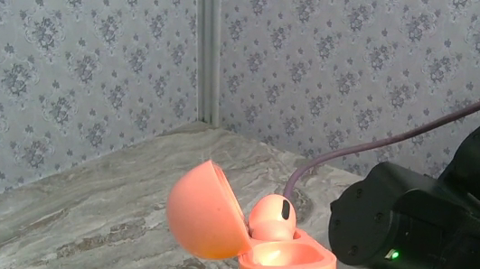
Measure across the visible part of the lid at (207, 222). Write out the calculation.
True span ≈ 1.9 cm
Opposite edges: (185, 175), (224, 258)
Apparent span = √((224 - 185)² + (258 - 175)²) = 92 px
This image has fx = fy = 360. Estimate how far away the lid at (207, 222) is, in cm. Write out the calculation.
Distance = focal length · true span / apparent span = 360 · 1.9 / 92 = 7.4 cm
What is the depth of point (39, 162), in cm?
61.8
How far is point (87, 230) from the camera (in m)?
0.502
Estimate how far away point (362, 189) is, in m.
0.232
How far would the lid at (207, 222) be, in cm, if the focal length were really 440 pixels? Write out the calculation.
Distance = focal length · true span / apparent span = 440 · 1.9 / 92 = 9.1 cm
